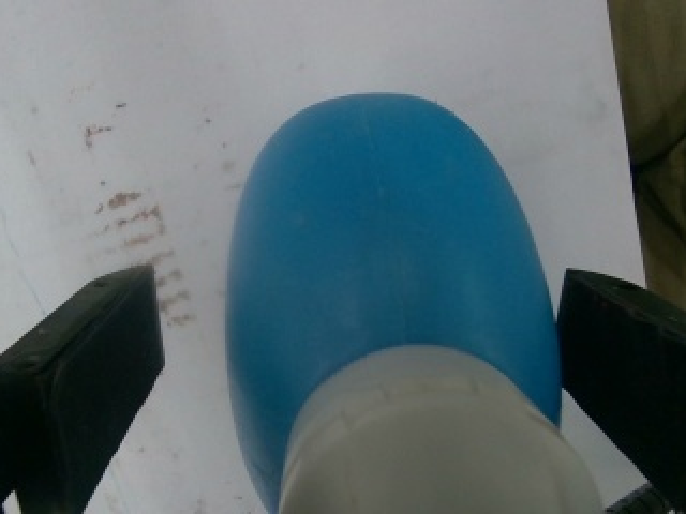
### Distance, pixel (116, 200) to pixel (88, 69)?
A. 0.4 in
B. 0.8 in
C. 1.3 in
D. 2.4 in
D

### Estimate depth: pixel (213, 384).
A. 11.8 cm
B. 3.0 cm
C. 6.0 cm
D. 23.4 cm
D

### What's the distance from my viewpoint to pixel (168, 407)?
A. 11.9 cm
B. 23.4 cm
B

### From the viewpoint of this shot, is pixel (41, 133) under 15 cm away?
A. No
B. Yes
A

